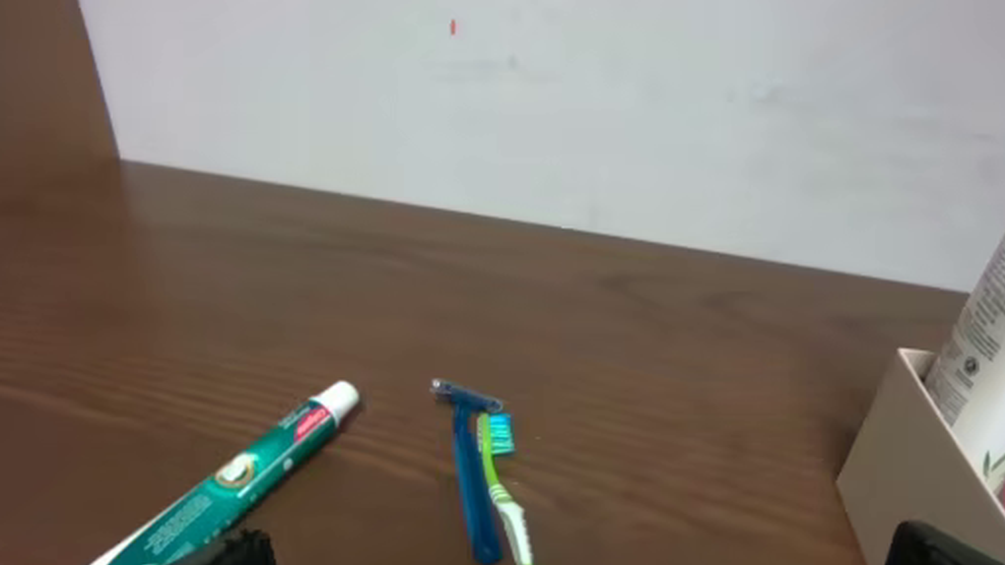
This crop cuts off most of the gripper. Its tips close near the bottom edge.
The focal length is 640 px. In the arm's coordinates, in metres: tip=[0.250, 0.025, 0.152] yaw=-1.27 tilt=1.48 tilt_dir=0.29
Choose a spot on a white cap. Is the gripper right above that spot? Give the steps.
White cap: pixel (339, 396)
Spot straight below the gripper: below the image
Gap right in the image ≈ -0.106 m
Gap up in the image ≈ 0.213 m
Image right, in the arm's axes = (cos(yaw), sin(yaw)) = (cos(-1.27), sin(-1.27)) = (0.296, -0.955)
Image up, in the arm's axes = (-sin(yaw), cos(yaw)) = (0.955, 0.296)
Move = gap right · image right + gap up · image up = -0.106 · (0.296, -0.955) + 0.213 · (0.955, 0.296) = (0.172, 0.164) m
Target = tip + move = (0.250, 0.025) + (0.172, 0.164) = (0.422, 0.189) m
Distance to move = √(0.172² + 0.164²) = 0.238 m
Lined up (within 0.02 m)? 0.238 ≥ 0.02, so no
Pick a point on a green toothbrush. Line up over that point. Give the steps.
Green toothbrush: pixel (493, 422)
Spot straight below the gripper: below the image
Gap right in the image ≈ -0.021 m
Gap up in the image ≈ 0.215 m
Image right, in the arm's axes = (cos(yaw), sin(yaw)) = (cos(-1.27), sin(-1.27)) = (0.296, -0.955)
Image up, in the arm's axes = (-sin(yaw), cos(yaw)) = (0.955, 0.296)
Move = gap right · image right + gap up · image up = -0.021 · (0.296, -0.955) + 0.215 · (0.955, 0.296) = (0.199, 0.084) m
Target = tip + move = (0.250, 0.025) + (0.199, 0.084) = (0.449, 0.109) m
Distance to move = √(0.199² + 0.084²) = 0.216 m
Lined up before moving (within 0.02 m)? 0.216 ≥ 0.02, so no
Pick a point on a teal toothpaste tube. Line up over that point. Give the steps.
Teal toothpaste tube: pixel (213, 506)
Spot straight below the gripper: below the image
Gap right in the image ≈ -0.138 m
Gap up in the image ≈ 0.136 m
Image right, in the arm's axes = (cos(yaw), sin(yaw)) = (cos(-1.27), sin(-1.27)) = (0.296, -0.955)
Image up, in the arm's axes = (-sin(yaw), cos(yaw)) = (0.955, 0.296)
Move = gap right · image right + gap up · image up = -0.138 · (0.296, -0.955) + 0.136 · (0.955, 0.296) = (0.089, 0.172) m
Target = tip + move = (0.250, 0.025) + (0.089, 0.172) = (0.339, 0.197) m
Distance to move = √(0.089² + 0.172²) = 0.194 m
Lined up before moving (within 0.02 m)? 0.194 ≥ 0.02, so no
